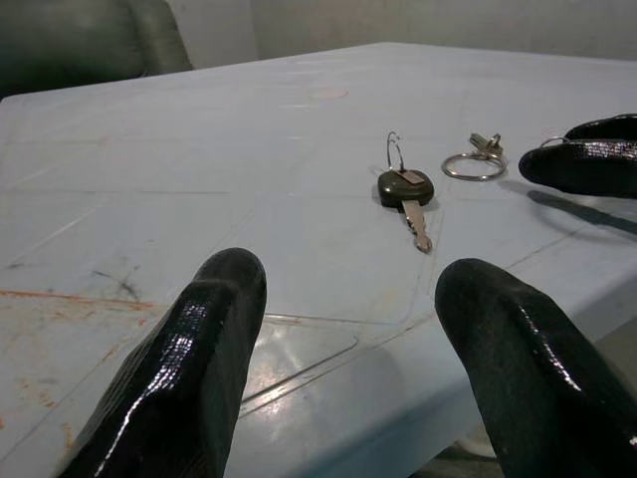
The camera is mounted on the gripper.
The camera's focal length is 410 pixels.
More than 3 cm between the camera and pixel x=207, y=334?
yes
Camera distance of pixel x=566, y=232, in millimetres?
about 215 mm
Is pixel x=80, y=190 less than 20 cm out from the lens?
no
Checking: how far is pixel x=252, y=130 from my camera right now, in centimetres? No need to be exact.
about 42 cm
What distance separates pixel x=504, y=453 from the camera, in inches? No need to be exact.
about 3 in
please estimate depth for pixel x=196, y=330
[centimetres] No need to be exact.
about 7 cm
